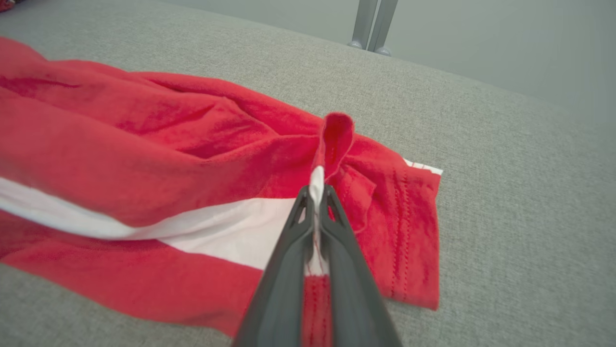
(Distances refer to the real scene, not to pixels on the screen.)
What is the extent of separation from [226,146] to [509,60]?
24.04 inches

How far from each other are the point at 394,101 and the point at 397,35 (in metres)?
0.393

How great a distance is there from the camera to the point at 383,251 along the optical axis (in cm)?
10.8

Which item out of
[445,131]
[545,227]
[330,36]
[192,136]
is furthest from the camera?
[330,36]

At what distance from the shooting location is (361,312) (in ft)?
0.179

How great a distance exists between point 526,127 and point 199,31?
1.140ft

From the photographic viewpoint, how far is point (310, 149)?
117 mm

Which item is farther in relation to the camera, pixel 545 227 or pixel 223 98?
pixel 545 227

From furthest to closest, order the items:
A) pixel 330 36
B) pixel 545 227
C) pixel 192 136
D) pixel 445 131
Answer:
pixel 330 36 → pixel 445 131 → pixel 545 227 → pixel 192 136

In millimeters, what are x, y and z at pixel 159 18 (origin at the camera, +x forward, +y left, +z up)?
(275, 179, 186)

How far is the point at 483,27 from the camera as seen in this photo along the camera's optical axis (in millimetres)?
440

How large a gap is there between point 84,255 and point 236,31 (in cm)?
26.0

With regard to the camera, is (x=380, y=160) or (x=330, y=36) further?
(x=330, y=36)

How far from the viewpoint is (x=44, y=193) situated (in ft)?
0.293

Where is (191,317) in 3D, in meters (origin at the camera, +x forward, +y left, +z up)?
(0.103, 0.051, -0.064)

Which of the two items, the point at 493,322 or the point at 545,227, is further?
the point at 545,227

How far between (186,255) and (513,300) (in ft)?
0.561

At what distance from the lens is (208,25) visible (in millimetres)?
275

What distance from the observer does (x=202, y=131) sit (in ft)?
0.337

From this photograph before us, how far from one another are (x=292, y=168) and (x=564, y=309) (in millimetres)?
168

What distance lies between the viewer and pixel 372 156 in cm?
12.2

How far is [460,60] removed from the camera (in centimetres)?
49.8

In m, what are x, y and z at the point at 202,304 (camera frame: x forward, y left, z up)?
(0.101, 0.046, -0.057)
